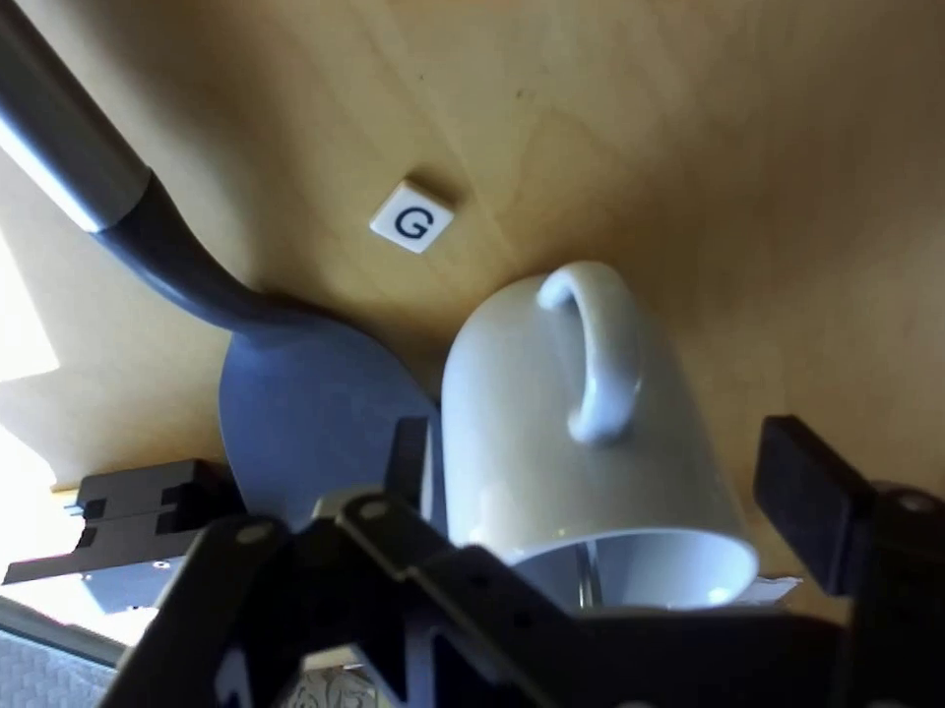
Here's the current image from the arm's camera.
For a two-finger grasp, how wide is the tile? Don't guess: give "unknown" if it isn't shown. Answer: I'd estimate 18 millimeters.
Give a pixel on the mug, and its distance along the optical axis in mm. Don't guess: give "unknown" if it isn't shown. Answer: (x=512, y=433), 190 millimeters
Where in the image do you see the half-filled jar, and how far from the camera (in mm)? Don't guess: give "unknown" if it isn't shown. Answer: unknown
